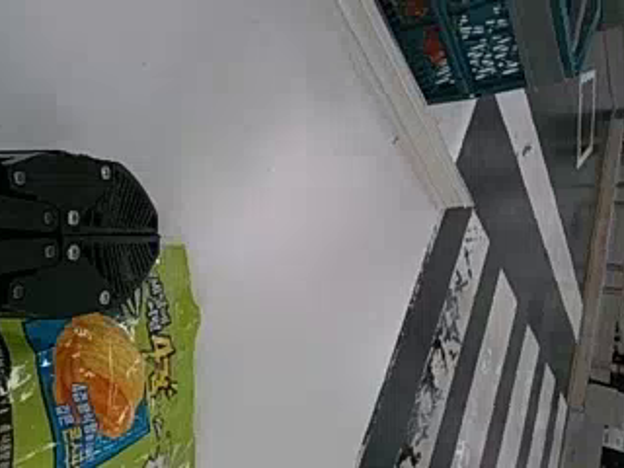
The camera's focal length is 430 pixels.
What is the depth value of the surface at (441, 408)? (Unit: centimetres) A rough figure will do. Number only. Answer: 244
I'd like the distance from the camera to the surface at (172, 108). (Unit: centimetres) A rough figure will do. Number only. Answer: 26
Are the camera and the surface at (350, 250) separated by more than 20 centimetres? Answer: yes
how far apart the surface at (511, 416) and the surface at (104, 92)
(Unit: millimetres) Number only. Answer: 3989
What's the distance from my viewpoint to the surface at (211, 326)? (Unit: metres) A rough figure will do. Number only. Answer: 0.29
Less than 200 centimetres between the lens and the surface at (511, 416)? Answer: no
